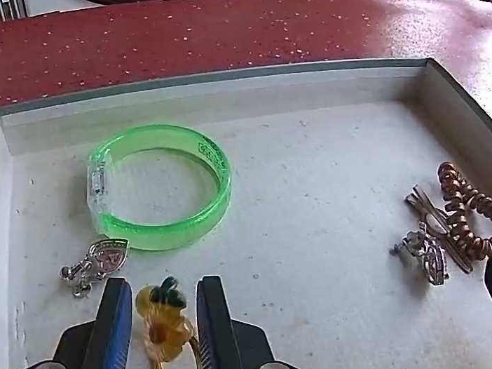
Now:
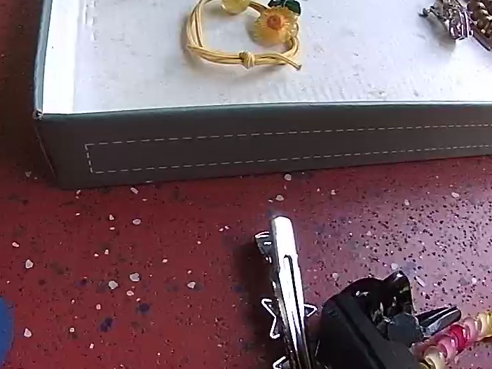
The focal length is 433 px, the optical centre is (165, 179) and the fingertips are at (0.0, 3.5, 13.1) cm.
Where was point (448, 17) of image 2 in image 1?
[423, 251]
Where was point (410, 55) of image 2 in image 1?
[372, 330]
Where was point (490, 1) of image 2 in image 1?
[471, 193]
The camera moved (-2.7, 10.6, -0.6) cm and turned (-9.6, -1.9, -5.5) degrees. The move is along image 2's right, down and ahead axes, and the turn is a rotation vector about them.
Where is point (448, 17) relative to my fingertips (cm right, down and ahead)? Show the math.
In image 1: (423, 251)
Lens distortion: too large to triangulate
Depth by eye ≈ 18.9 cm
Right of the camera ≈ 15.6 cm
Down from the camera ≈ -8.9 cm
From the fingertips = (right, down, depth) - fingertips = (15.6, -8.9, 18.9) - (0.0, 3.5, 13.1) = (15.6, -12.4, 5.8) cm
Between the fingers? no
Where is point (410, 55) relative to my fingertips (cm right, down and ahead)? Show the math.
In image 1: (372, 330)
Lens distortion: too large to triangulate
Depth by eye ≈ 17.9 cm
Right of the camera ≈ 11.8 cm
Down from the camera ≈ -6.0 cm
From the fingertips = (right, down, depth) - fingertips = (11.8, -6.0, 17.9) - (0.0, 3.5, 13.1) = (11.8, -9.5, 4.8) cm
Between the fingers? no
